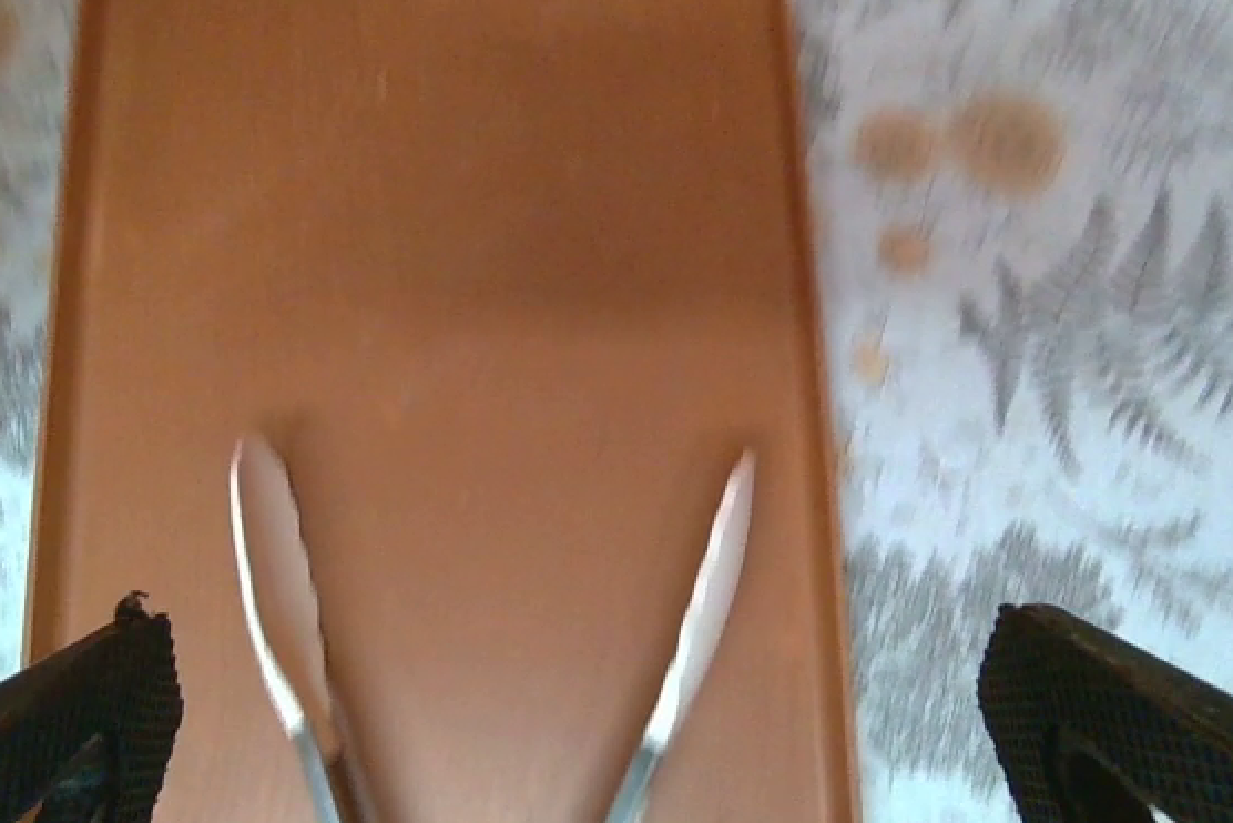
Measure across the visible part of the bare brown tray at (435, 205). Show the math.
True size ≈ 27.2 cm
Edge pixels: (44, 420), (821, 374)
Size in the image = √((821 - 44)² + (420 - 374)²) = 778 px
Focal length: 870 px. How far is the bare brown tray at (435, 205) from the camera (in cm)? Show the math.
Depth = focal length × true size / size in the image = 870 × 27.2 / 778 = 30.4 cm
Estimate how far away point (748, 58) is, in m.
0.32
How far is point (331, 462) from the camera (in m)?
0.30
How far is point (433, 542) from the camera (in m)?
0.29
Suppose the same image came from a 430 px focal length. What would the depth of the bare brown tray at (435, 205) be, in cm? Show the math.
Depth = focal length × true size / size in the image = 430 × 27.2 / 778 = 15.0 cm
